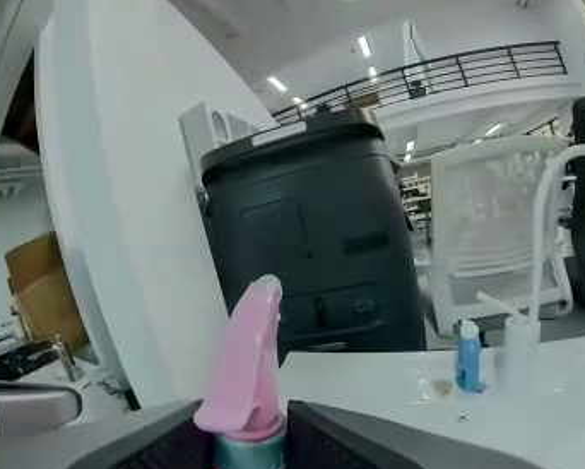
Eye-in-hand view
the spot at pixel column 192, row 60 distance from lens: 227cm.
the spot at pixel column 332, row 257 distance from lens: 65cm.
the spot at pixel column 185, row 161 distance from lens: 64cm.
